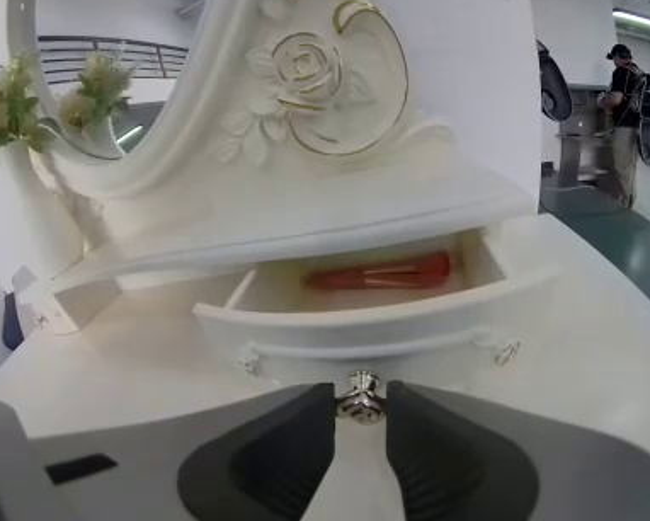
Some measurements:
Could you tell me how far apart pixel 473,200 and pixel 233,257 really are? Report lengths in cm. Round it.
They're about 14 centimeters apart.
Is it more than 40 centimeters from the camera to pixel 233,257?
No
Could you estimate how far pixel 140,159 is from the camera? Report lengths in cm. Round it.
27 centimeters.
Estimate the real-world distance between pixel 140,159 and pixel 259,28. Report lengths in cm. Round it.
Estimated: 20 centimeters.
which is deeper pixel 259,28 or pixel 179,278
Looks like pixel 179,278.
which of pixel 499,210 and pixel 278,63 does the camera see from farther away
I think pixel 278,63.
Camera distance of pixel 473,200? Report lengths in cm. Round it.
Depth: 11 centimeters.
